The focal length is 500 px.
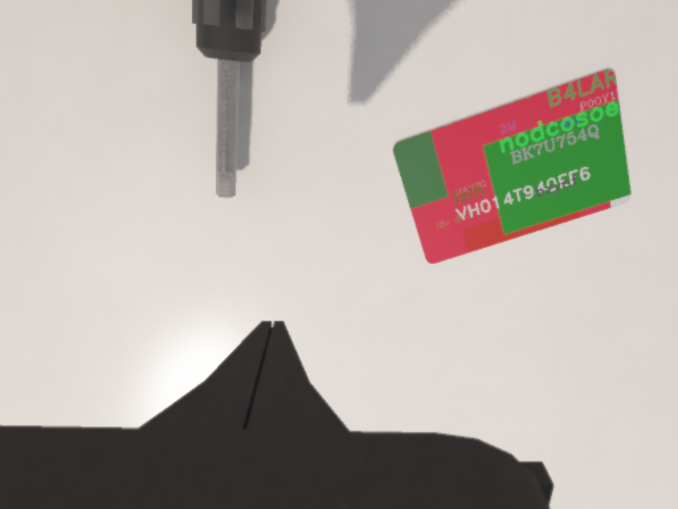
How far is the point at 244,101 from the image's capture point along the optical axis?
0.621 ft

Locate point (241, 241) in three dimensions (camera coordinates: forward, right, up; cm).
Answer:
(21.0, -4.1, 0.5)

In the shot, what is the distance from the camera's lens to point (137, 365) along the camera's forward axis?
23.2 centimetres

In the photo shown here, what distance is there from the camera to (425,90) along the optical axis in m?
0.19

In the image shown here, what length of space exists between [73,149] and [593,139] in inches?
7.94

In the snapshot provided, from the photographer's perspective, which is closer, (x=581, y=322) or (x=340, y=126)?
(x=340, y=126)

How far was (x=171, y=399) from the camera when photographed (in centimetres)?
23.9

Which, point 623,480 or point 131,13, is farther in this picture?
point 623,480

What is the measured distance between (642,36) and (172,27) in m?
0.17

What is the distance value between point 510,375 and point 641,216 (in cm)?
9.0

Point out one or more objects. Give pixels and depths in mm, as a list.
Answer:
- card [517, 169]: 199 mm
- screwdriver [231, 44]: 162 mm

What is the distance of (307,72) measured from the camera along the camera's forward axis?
7.31 inches

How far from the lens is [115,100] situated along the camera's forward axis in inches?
7.43

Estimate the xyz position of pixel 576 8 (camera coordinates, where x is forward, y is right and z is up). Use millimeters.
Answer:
(179, 84, 87)

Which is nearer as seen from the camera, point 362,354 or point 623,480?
point 362,354

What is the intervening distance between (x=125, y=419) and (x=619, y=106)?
25.5 centimetres

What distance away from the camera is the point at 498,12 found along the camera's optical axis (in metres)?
0.18

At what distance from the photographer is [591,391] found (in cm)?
24.0
